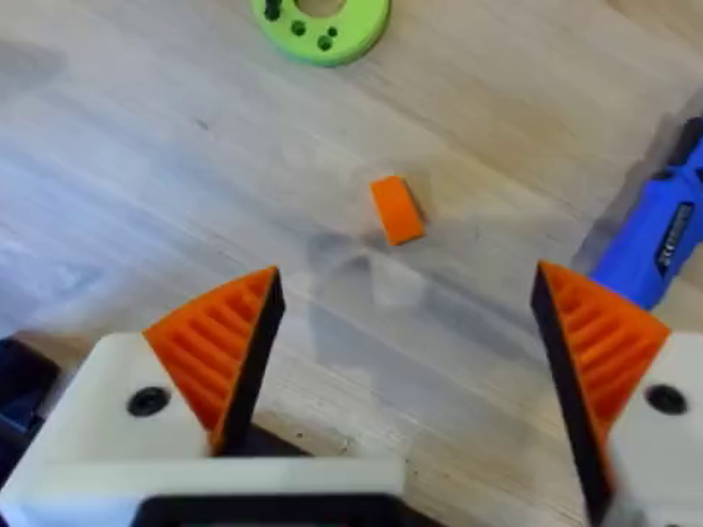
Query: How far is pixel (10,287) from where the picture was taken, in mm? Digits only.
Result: 396
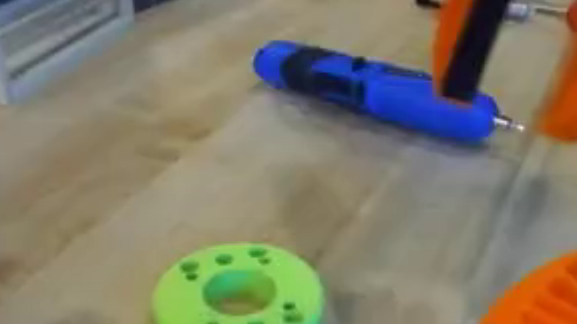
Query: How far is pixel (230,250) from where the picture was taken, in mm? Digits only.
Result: 422
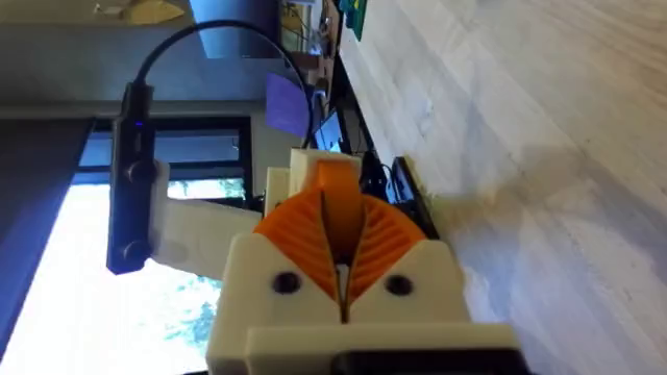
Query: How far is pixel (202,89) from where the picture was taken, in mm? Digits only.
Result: 2764
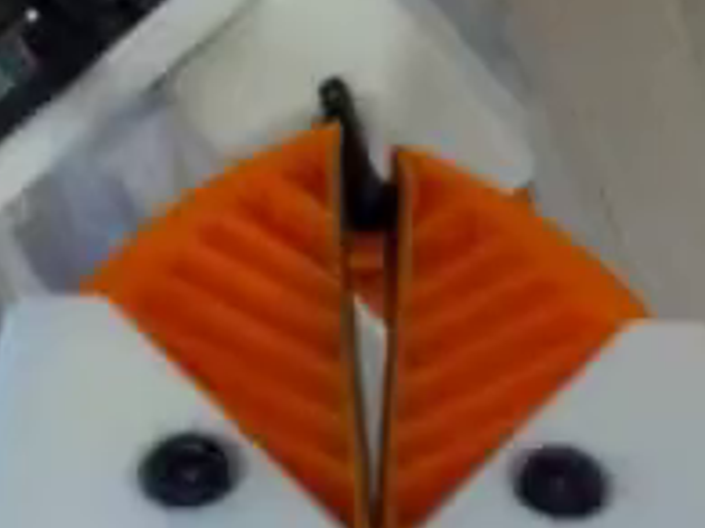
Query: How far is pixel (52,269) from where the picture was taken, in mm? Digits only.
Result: 430
